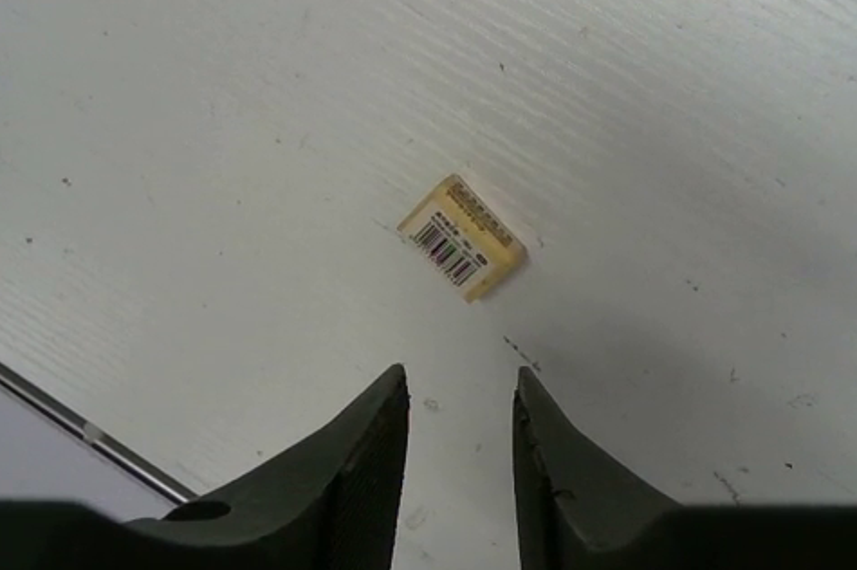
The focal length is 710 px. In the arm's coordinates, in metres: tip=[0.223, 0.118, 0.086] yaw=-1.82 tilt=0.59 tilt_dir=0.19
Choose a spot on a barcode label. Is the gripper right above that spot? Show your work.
Barcode label: pixel (462, 239)
Spot straight below the gripper: (538, 273)
Error right in the picture: about -0.020 m
Error up in the picture: about 0.013 m
Picture right, in the arm's axes = (cos(yaw), sin(yaw)) = (cos(-1.82), sin(-1.82)) = (-0.247, -0.969)
Picture up, in the arm's axes = (-sin(yaw), cos(yaw)) = (0.969, -0.247)
Move = error right * picture right + error up * picture up = -0.020 * (-0.247, -0.969) + 0.013 * (0.969, -0.247) = (0.018, 0.016) m
Target = tip + move = (0.223, 0.118) + (0.018, 0.016) = (0.241, 0.134) m
Length of the move = sqrt(0.018^2 + 0.016^2) = 0.024 m
Lined up (within 0.02 m)? 0.024 >= 0.02, so no
